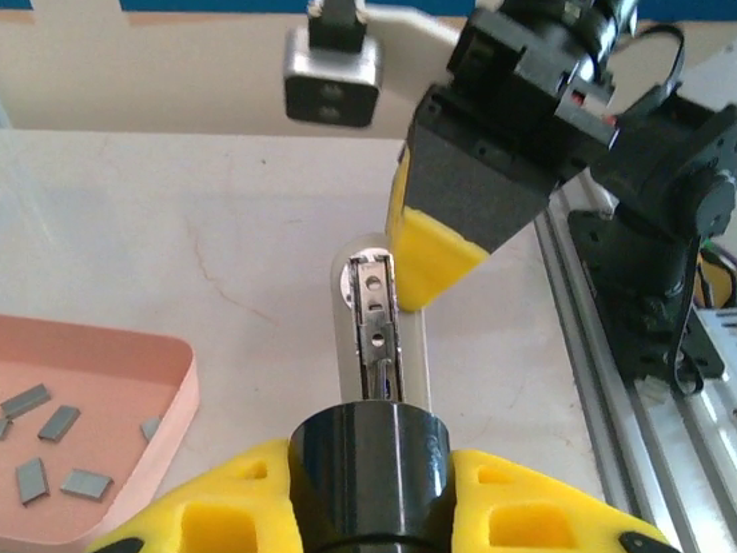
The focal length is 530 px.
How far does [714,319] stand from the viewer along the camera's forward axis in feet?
1.31

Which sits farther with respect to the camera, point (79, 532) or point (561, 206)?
point (561, 206)

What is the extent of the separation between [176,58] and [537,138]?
595 millimetres

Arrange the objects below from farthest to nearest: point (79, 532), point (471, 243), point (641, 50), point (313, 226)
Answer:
point (641, 50), point (313, 226), point (79, 532), point (471, 243)

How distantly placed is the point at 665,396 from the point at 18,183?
2.114 feet

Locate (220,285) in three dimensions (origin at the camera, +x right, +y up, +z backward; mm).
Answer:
(-122, -7, -436)

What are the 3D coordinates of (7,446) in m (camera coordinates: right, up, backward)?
(-0.221, -0.104, -0.319)

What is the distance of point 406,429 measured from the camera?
0.08 meters

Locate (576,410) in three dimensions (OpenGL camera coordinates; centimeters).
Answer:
(13.5, -8.7, -33.8)

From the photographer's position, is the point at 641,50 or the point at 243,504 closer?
the point at 243,504

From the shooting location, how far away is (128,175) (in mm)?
578

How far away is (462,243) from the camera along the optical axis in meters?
0.19

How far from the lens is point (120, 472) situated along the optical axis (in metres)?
0.30

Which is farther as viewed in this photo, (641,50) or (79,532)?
(641,50)

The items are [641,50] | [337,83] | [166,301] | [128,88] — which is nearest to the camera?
[337,83]

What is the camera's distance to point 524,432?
12.82 inches

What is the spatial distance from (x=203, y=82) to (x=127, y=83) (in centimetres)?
10.4

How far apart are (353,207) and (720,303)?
1.084 feet

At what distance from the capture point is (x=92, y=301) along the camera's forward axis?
16.60 inches

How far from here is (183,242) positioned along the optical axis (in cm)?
48.1

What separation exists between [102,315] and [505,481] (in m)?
0.40

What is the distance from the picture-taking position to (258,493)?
2.92 inches

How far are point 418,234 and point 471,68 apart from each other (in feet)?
0.22
